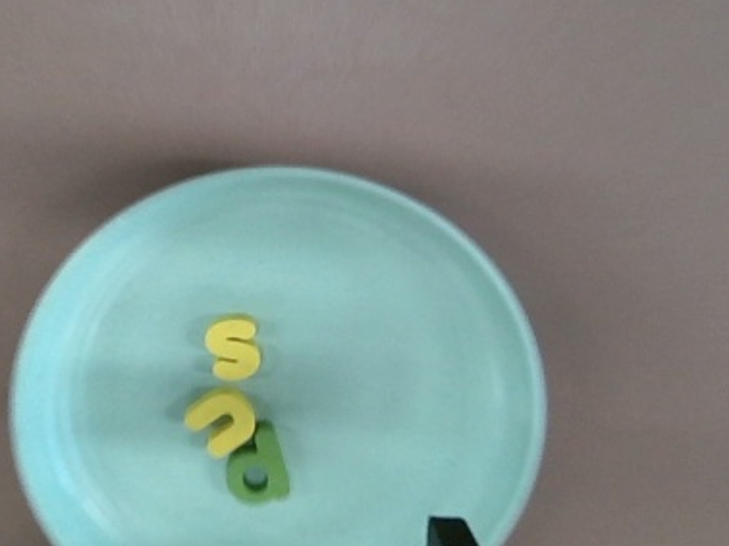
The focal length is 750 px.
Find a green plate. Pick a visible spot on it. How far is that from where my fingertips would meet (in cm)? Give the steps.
Where the fingertips would meet: at (214, 535), depth ≈ 16.4 cm
Green plate: at (415, 357), depth ≈ 29.1 cm
Ahead = object depth - fingertip depth = 29.1 - 16.4 = 12.7 cm
Right of the fingertips ≈ 7.0 cm
Down from the fingertips ≈ -2.3 cm
Total distance = sqrt(ahead^2 + right^2 + down^2) = sqrt(12.7^2 + 7.0^2 + (-2.3)^2) = 14.7 cm
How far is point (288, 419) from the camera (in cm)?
30.0
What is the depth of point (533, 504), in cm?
31.1
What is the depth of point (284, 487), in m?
0.30
